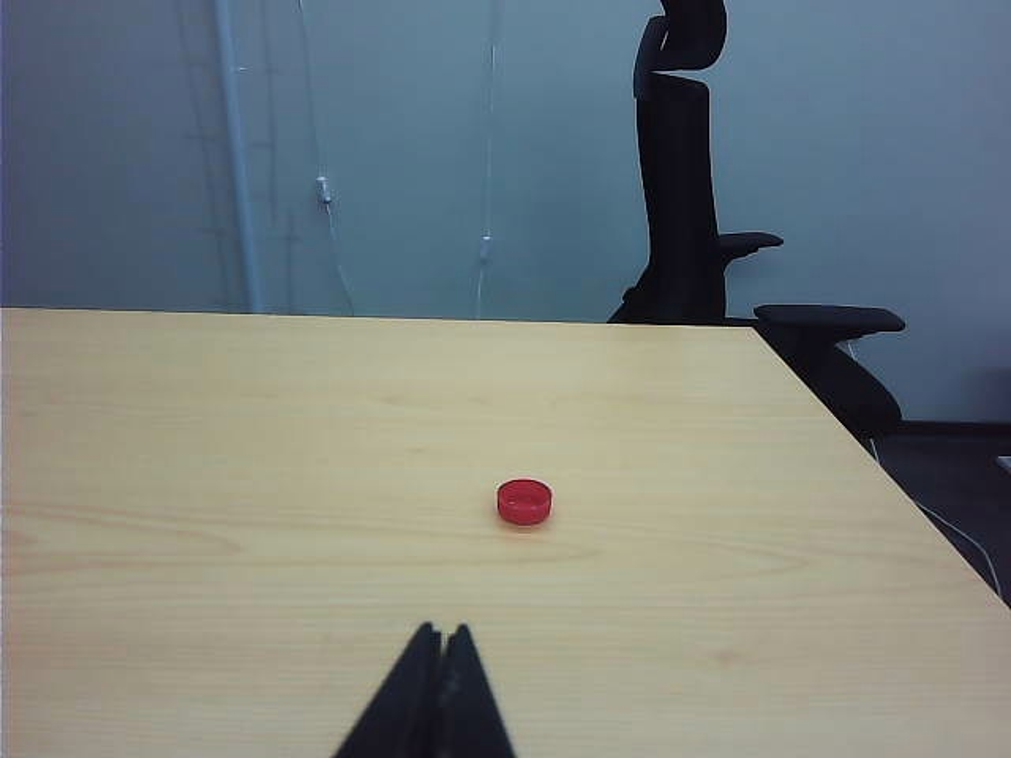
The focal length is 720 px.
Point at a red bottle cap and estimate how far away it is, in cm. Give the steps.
Position in the image: (525, 498)
Edge pixels: (498, 502), (550, 502)
Span in the image = 550 − 498 = 52 px
Physical span ≈ 3.0 cm
Depth = focal length × physical span ÷ span in the image = 720 × 3.0 ÷ 52 = 41.5 cm
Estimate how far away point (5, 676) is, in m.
0.304
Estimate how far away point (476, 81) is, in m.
1.750
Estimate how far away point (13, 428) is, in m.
0.498
